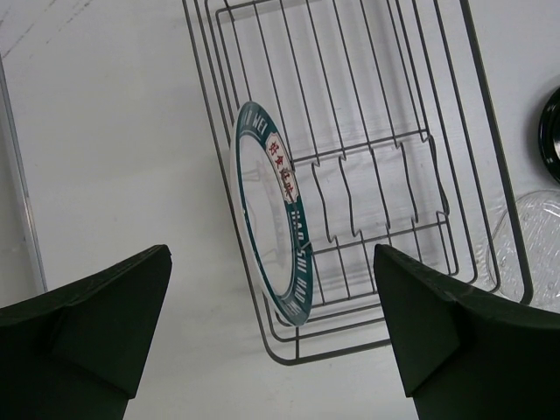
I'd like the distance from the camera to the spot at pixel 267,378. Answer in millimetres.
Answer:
About 418 millimetres.
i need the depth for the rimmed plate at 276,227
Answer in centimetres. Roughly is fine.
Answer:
About 41 centimetres.
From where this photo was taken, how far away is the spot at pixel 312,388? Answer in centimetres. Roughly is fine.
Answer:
About 42 centimetres.
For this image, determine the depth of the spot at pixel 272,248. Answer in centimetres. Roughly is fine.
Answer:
About 41 centimetres.
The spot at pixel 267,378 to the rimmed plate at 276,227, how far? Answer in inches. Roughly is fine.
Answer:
About 7 inches.
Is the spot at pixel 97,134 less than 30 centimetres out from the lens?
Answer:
No.
